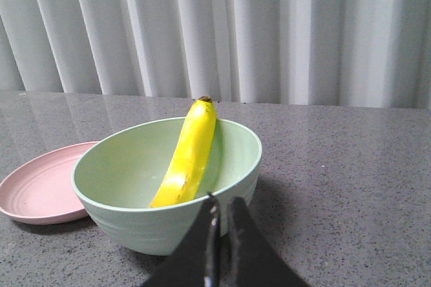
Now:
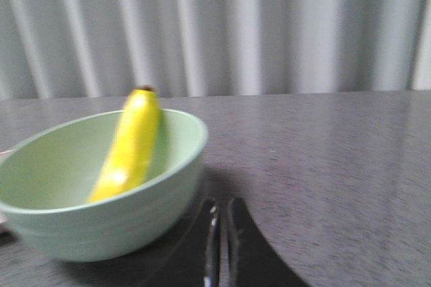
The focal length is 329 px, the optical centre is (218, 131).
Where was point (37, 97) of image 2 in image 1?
[97, 93]
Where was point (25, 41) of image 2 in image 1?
[91, 40]
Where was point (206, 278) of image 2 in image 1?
on the gripper
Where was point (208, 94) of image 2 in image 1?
[257, 100]
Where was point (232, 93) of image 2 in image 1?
[281, 102]
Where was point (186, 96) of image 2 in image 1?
[236, 101]
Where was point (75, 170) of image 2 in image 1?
[138, 170]
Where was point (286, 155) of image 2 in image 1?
[336, 171]
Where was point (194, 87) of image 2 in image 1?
[244, 93]
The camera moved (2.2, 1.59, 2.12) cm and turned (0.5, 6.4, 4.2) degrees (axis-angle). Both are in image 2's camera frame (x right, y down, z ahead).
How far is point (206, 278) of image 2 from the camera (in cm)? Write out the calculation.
Match in image 1: it moves with the camera, so can't triangulate
Depth ≈ 6.9 cm
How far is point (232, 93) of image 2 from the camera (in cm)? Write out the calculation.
Match in image 1: (281, 102)
Lens distortion: small
Without the rotation = (281, 102) rotated by (-0.5, -6.4, -4.2) degrees = (241, 102)
Parallax in x = 241 - 232 = 9 px, too small to triangulate
Depth ≈ 74.0 cm
